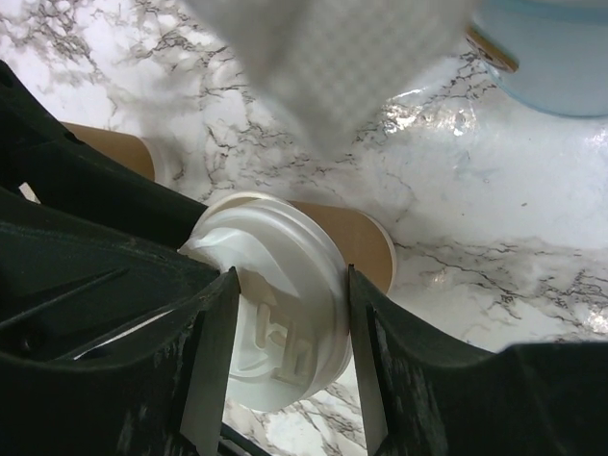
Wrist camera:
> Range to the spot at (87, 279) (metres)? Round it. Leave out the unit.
0.14
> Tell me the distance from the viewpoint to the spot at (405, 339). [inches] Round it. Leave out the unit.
3
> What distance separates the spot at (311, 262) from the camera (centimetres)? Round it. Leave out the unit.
14
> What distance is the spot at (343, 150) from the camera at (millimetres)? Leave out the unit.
230
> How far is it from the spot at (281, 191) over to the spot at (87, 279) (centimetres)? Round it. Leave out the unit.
15
